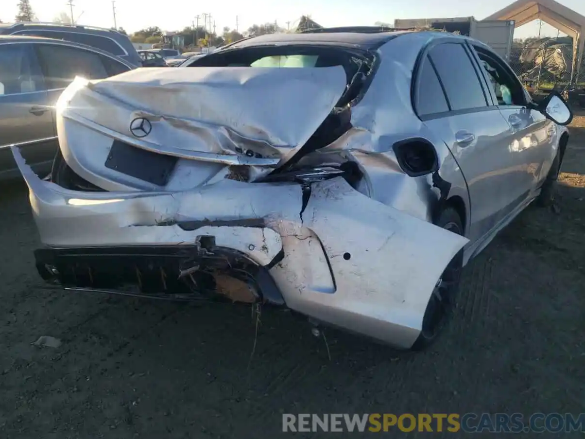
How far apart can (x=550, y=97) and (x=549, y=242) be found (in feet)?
4.15

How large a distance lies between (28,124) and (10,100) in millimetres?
279

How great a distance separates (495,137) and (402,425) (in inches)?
80.1

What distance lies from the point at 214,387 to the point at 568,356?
6.35 feet

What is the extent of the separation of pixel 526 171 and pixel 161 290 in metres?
3.19

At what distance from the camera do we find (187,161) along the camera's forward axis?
2477 millimetres

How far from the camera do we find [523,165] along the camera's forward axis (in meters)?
4.15

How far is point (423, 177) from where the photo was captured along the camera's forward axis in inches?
103

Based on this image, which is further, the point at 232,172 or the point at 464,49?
the point at 464,49

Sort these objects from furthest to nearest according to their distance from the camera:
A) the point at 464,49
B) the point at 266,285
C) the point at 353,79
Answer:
the point at 464,49 → the point at 353,79 → the point at 266,285

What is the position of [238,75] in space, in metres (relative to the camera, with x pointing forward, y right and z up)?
(2.61, -0.27, 0.71)

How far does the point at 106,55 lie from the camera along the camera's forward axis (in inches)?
258

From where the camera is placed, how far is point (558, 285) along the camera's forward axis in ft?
12.3

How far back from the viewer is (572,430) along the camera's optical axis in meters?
2.39

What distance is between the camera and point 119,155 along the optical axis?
8.52 feet

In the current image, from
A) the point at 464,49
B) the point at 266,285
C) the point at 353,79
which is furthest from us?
the point at 464,49

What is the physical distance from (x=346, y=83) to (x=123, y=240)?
1300 mm

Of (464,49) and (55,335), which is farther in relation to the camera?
(464,49)

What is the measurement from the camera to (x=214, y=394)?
2592 mm

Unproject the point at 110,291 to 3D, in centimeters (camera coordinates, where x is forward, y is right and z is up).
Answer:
(262, -91, -36)

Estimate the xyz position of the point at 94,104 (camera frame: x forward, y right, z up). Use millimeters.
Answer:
(2654, -997, 577)

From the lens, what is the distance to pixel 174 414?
96.5 inches

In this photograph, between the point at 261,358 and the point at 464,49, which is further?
the point at 464,49
